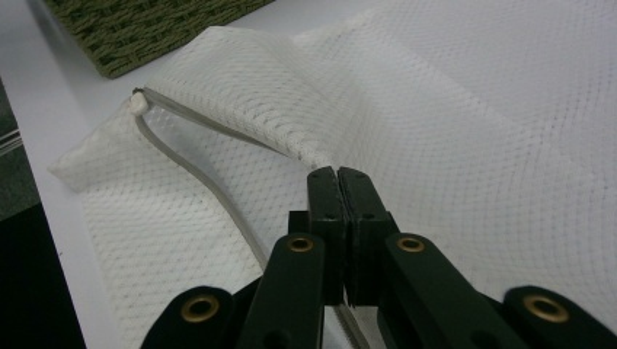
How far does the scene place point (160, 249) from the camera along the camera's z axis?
7.73 inches

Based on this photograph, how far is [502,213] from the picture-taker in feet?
0.62

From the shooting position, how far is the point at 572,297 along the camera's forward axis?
163 millimetres

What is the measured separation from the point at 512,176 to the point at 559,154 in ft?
0.12

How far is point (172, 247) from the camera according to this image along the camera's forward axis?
196 mm

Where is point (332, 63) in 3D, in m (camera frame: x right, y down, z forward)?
(0.021, -0.094, 0.267)

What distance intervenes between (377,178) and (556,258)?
10.7 centimetres

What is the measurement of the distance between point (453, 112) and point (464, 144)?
0.03 meters

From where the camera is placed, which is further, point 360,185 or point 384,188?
point 384,188

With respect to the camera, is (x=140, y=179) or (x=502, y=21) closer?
(x=140, y=179)

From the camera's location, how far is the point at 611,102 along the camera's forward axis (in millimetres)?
224

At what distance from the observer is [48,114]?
10.52 inches

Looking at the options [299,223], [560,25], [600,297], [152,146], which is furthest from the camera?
[560,25]

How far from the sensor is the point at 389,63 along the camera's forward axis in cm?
26.3

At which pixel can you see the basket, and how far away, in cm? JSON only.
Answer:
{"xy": [147, 29], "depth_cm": 27.1}

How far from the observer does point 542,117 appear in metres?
0.22

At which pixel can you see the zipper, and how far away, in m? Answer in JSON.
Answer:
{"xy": [197, 175], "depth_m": 0.211}

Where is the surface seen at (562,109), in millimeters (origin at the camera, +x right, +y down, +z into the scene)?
(182, -46, 224)

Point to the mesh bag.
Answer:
(472, 109)

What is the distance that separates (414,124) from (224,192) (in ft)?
0.47
